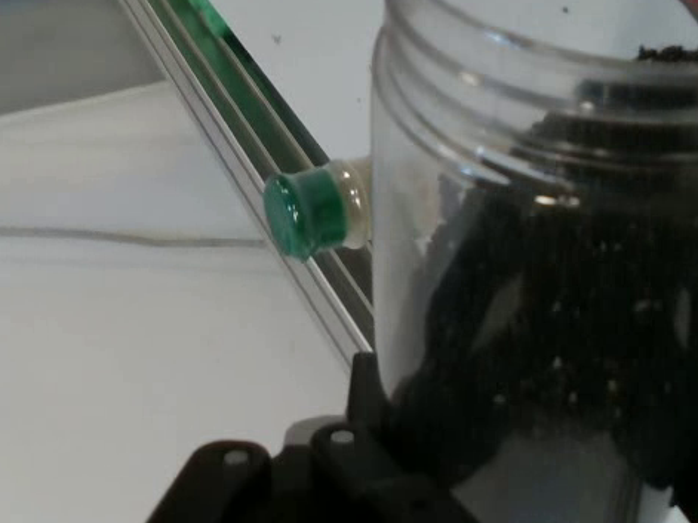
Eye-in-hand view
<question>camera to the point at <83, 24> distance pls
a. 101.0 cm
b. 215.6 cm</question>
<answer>a</answer>
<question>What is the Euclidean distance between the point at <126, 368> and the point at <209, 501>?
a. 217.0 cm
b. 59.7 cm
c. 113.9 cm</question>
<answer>b</answer>
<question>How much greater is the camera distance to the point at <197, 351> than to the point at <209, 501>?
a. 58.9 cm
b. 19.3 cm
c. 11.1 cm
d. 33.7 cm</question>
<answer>a</answer>
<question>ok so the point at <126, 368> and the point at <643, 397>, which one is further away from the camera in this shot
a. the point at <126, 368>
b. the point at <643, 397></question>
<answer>a</answer>
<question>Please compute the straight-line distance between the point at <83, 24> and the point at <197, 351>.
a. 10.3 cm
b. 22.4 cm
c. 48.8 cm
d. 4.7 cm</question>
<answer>c</answer>
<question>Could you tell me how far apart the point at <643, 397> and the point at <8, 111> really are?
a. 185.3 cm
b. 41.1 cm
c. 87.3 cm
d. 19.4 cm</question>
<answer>c</answer>
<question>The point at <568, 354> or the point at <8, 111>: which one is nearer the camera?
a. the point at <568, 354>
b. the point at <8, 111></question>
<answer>a</answer>
